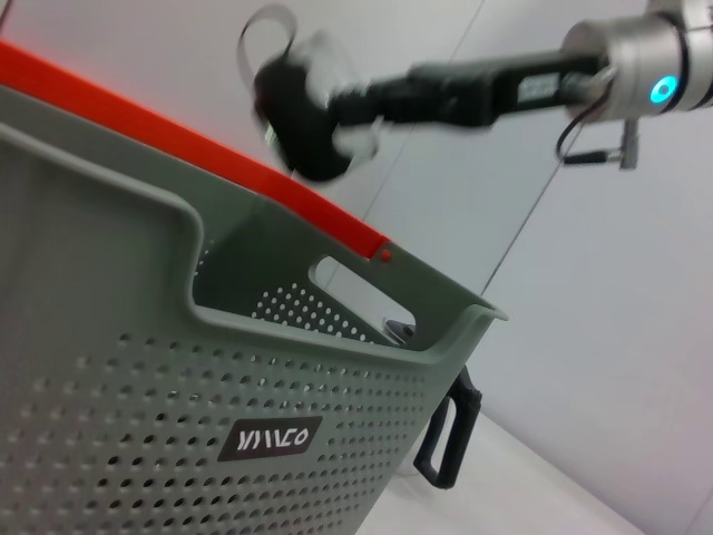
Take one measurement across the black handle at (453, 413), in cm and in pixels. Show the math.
Physical size: about 9.9 cm
Edges: (431, 483), (467, 373)
Size in pixels = sqrt((467 - 431)^2 + (483 - 373)^2) = 116 px
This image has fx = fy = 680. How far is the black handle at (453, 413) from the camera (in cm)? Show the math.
Depth = focal length * physical size / size in pixels = 680 * 9.9 / 116 = 58.0 cm
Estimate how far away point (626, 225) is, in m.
0.904
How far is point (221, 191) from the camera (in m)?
0.526
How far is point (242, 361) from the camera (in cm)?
26.5
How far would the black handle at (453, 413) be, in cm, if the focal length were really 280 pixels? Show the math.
Depth = focal length * physical size / size in pixels = 280 * 9.9 / 116 = 23.9 cm
